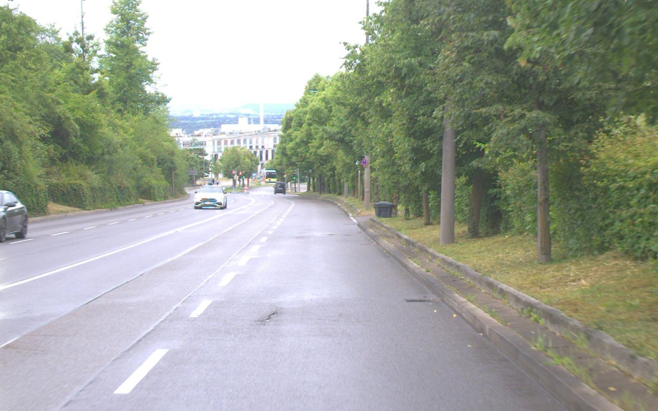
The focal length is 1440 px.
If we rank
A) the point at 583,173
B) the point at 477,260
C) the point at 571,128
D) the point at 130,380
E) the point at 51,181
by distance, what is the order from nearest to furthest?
the point at 130,380 < the point at 571,128 < the point at 583,173 < the point at 477,260 < the point at 51,181

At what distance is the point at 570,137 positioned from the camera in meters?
19.3

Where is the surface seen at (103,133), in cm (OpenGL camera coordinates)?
(-1244, 395, -7908)

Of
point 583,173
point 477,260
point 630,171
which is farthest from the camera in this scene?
point 477,260

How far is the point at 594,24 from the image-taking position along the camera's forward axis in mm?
11521

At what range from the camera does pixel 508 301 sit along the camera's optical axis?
17.4 meters

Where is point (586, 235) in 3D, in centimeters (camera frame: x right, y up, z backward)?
(372, -44, -2079)

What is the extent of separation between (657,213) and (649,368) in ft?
21.1

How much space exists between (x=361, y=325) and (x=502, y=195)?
53.6ft

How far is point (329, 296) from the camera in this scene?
2018cm

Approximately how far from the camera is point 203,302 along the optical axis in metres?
19.2

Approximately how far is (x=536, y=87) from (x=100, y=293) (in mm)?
7334

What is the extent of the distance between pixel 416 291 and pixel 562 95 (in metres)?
3.79

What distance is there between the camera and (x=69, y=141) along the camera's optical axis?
247 feet

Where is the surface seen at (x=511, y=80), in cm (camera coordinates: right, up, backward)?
(250, 170, -1974)

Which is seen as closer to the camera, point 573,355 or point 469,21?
point 573,355

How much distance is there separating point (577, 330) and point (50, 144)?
53.0 metres

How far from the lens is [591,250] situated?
20.6m

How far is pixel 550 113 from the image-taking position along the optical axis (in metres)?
19.1

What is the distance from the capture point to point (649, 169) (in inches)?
637

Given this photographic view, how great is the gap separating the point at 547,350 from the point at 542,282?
569 cm

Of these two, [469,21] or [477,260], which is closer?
[469,21]

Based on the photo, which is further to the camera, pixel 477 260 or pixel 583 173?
pixel 477 260
